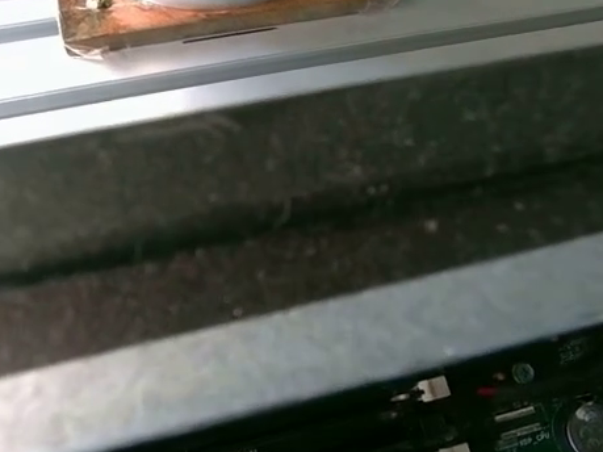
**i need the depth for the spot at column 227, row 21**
0.243 metres

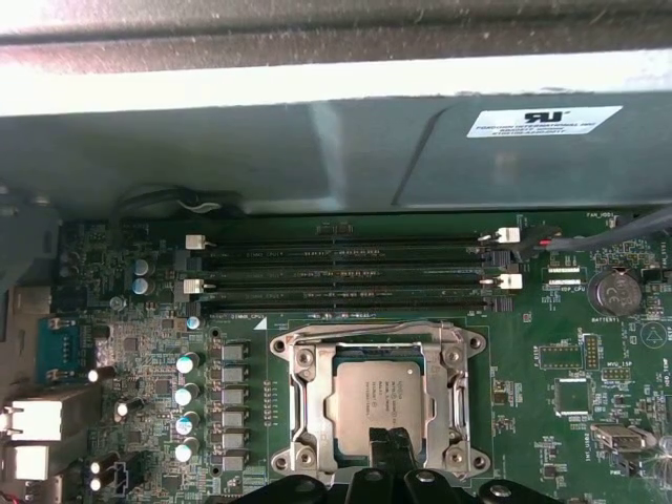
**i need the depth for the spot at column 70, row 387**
0.196 metres

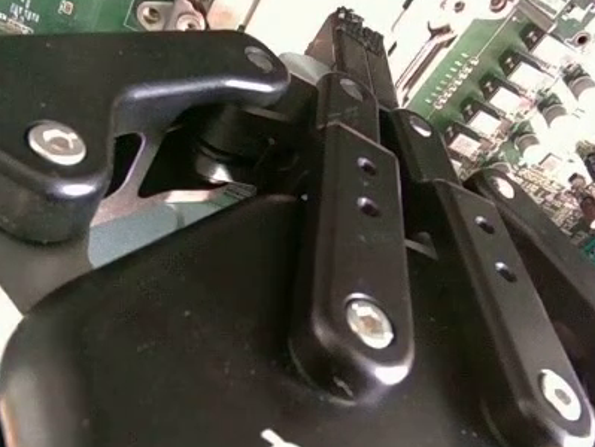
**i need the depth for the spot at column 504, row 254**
0.107 metres

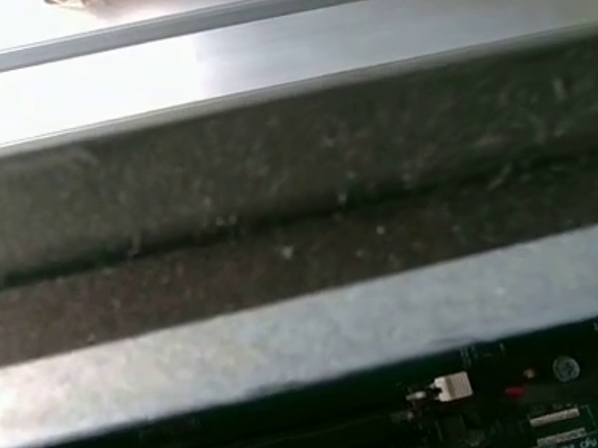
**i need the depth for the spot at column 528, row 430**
0.180 metres

